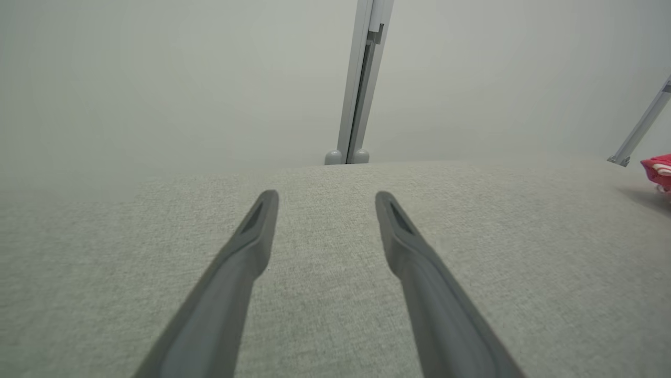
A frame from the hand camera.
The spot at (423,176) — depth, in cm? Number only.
28.9
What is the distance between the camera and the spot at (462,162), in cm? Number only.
33.8
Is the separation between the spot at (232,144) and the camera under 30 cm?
No
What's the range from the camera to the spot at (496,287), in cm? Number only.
15.4
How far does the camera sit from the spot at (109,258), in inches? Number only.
5.9
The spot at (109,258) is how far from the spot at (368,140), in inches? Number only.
20.9
